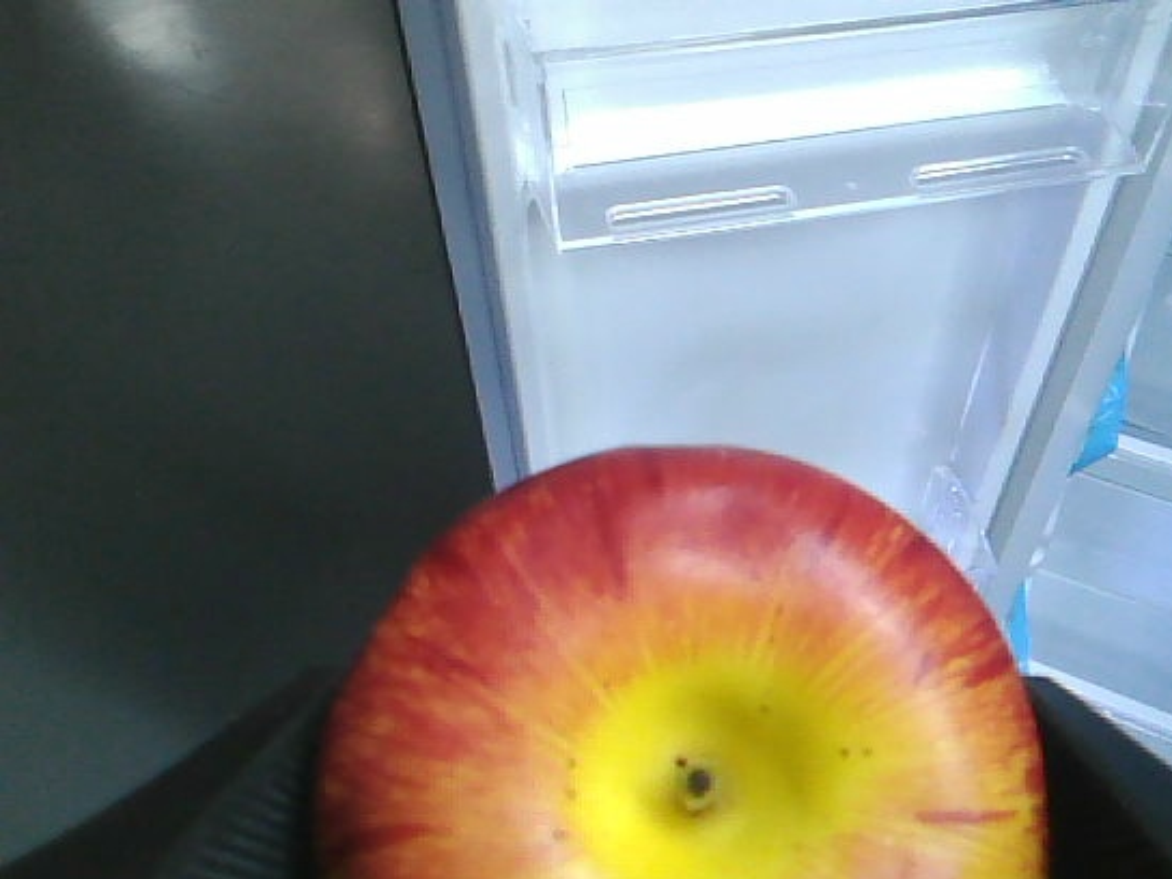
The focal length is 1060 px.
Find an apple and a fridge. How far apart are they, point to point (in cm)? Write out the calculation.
Apple: at (679, 763), depth ≈ 9.7 cm
Fridge: at (882, 242), depth ≈ 57.3 cm
Offset across the image ≈ 18.9 cm
Depth offset = 57.3 − 9.7 = 47.6 cm
Straight-line distance = √(offset across the image² + depth offset²) = √(18.9² + 47.6²) = 51.2 cm
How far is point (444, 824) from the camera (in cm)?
8.6
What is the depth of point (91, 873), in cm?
7.7
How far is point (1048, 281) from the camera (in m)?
0.594
